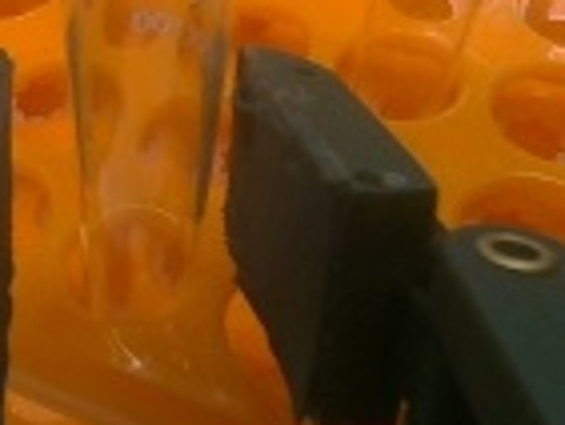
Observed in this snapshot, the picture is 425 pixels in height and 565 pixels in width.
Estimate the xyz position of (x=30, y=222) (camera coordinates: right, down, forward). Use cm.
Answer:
(-3.2, 0.2, 10.8)

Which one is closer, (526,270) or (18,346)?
(526,270)

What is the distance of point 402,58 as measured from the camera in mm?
136

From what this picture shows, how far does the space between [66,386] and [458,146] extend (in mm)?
57

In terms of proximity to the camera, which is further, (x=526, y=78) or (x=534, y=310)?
(x=526, y=78)

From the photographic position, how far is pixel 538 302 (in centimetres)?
7.1

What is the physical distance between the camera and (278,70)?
0.10m

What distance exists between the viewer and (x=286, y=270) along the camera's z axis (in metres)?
0.09

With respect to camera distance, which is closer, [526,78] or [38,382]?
[38,382]

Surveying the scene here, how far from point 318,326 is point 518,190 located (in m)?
0.04

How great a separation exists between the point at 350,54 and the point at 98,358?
6.1 cm

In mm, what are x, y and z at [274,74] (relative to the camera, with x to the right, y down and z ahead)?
(-1, -14, 93)

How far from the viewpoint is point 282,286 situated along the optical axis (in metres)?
0.09

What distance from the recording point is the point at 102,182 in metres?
0.09

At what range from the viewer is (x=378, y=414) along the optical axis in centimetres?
8.5

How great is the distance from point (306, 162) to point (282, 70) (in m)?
0.02

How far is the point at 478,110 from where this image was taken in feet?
0.43

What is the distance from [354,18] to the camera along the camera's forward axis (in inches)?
5.59

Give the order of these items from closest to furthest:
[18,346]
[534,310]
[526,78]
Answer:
[534,310], [18,346], [526,78]

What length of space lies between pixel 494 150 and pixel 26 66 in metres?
0.07

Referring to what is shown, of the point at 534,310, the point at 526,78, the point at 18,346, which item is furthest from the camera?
the point at 526,78

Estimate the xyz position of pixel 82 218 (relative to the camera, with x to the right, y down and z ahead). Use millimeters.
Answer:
(-25, 1, 110)
